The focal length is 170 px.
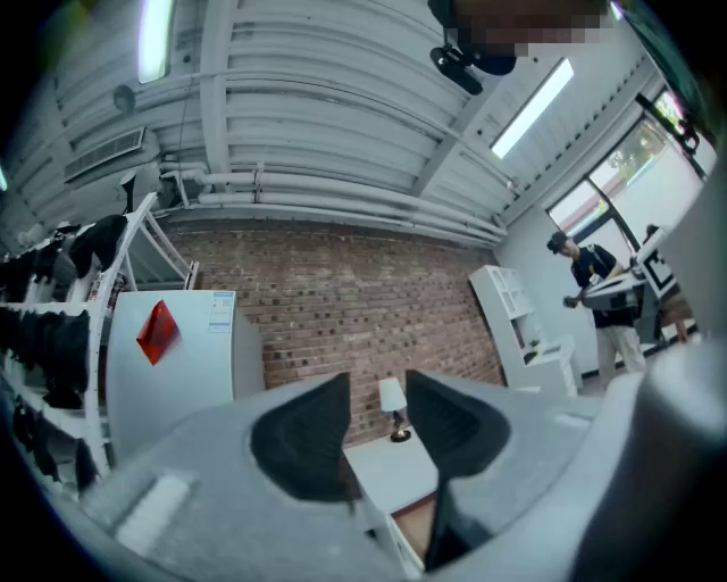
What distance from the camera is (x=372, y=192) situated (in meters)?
1.320

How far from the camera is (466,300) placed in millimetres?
1790

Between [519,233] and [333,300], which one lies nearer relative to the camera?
[333,300]

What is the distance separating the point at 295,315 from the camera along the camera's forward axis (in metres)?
1.076

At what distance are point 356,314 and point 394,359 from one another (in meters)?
0.438

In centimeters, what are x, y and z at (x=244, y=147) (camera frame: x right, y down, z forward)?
(-105.4, -114.8, 99.2)

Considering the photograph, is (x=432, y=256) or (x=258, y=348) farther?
(x=432, y=256)

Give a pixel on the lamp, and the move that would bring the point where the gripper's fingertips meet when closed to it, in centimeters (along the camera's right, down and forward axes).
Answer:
(393, 404), offset (11.6, 62.6, 75.1)

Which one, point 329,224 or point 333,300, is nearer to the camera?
point 333,300

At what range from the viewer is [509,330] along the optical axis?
144.3cm

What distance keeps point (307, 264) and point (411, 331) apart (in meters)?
0.988

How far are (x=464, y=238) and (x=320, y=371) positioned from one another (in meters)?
2.496

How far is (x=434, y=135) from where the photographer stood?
125.6 centimetres

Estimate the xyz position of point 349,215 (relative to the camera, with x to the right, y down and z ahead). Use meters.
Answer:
(-0.202, -0.627, 1.465)

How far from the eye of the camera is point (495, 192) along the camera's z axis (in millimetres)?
2005

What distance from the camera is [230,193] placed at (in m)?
0.993

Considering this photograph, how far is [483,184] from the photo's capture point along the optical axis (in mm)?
1857

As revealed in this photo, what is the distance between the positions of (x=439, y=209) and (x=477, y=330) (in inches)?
53.03
